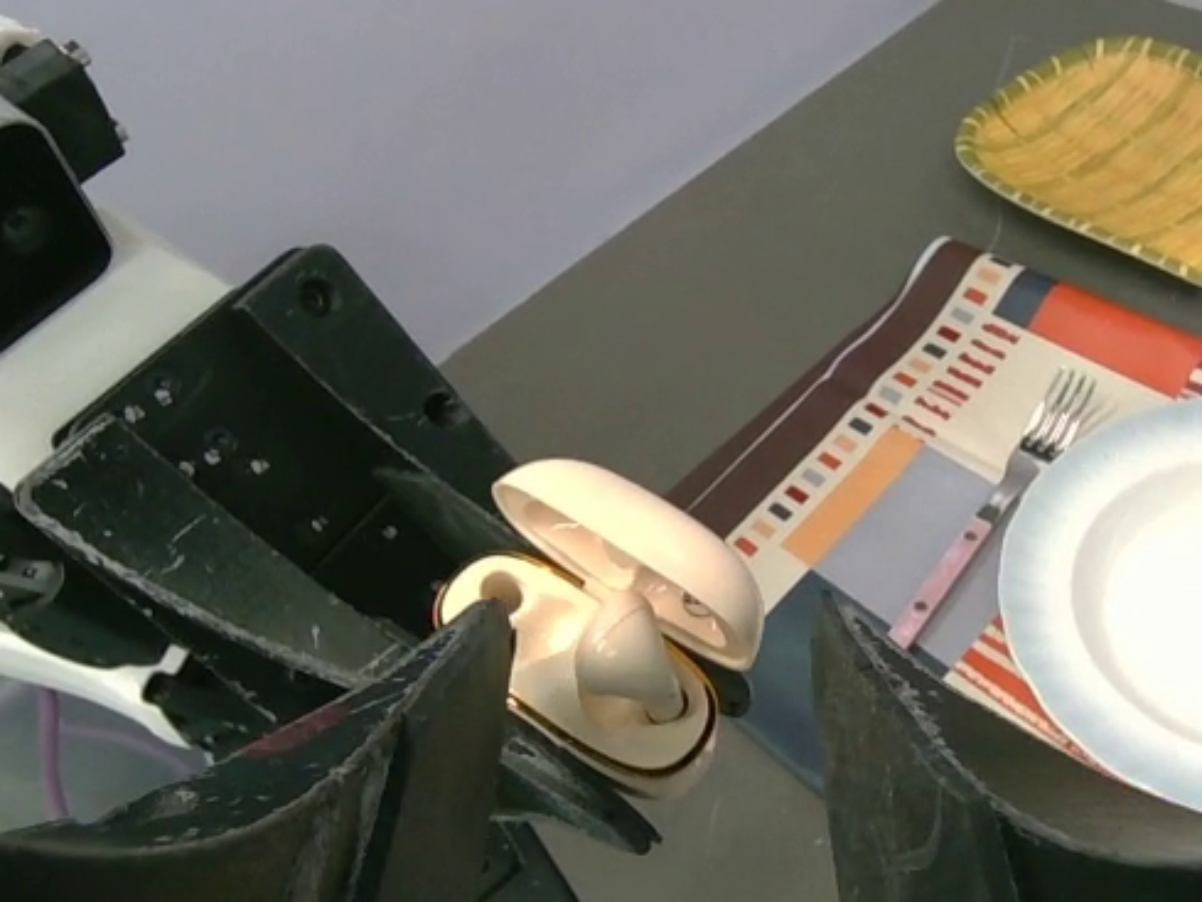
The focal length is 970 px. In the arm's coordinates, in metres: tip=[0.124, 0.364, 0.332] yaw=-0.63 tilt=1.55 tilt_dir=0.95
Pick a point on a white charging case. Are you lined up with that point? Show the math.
White charging case: at (613, 537)
Going straight down, the gripper lands at: (678, 652)
Gap right in the picture ~ -0.007 m
Gap up in the picture ~ 0.012 m
Picture right, in the arm's axes = (cos(yaw), sin(yaw)) = (cos(-0.63), sin(-0.63)) = (0.808, -0.589)
Picture up, in the arm's axes = (-sin(yaw), cos(yaw)) = (0.589, 0.808)
Move = gap right * picture right + gap up * picture up = -0.007 * (0.808, -0.589) + 0.012 * (0.589, 0.808) = (0.001, 0.014) m
Goal = tip + move = (0.124, 0.364) + (0.001, 0.014) = (0.125, 0.378) m
Distance to move = sqrt(0.001**2 + 0.014**2) = 0.014 m
Lined up (within 0.02 m)? 0.014 < 0.02, so yes
